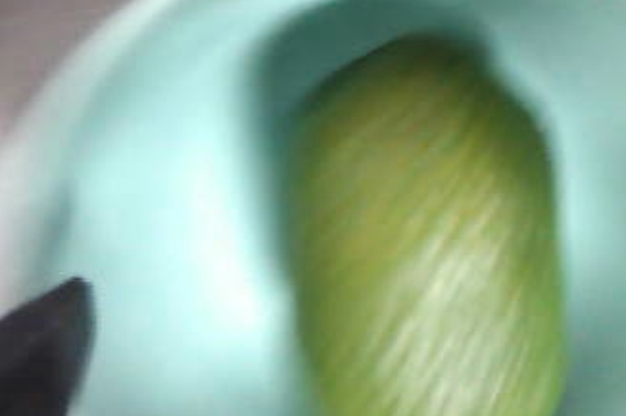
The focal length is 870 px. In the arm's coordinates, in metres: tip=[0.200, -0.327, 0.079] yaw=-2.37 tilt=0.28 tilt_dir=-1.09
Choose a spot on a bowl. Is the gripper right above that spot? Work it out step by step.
Bowl: pixel (196, 184)
Going straight down, the gripper lands at: (380, 268)
Offset right in the image ≈ -0.033 m
Offset up in the image ≈ 0.007 m
Image right, in the arm's axes = (cos(yaw), sin(yaw)) = (cos(-2.37), sin(-2.37)) = (-0.717, -0.697)
Image up, in the arm's axes = (-sin(yaw), cos(yaw)) = (0.697, -0.717)
Move = offset right · image right + offset up · image up = -0.033 · (-0.717, -0.697) + 0.007 · (0.697, -0.717) = (0.029, 0.018) m
Goal = tip + move = (0.200, -0.327) + (0.029, 0.018) = (0.229, -0.309) m
Distance to move = √(0.029² + 0.018²) = 0.034 m
Lined up (within 0.02 m)? 0.034 ≥ 0.02, so no
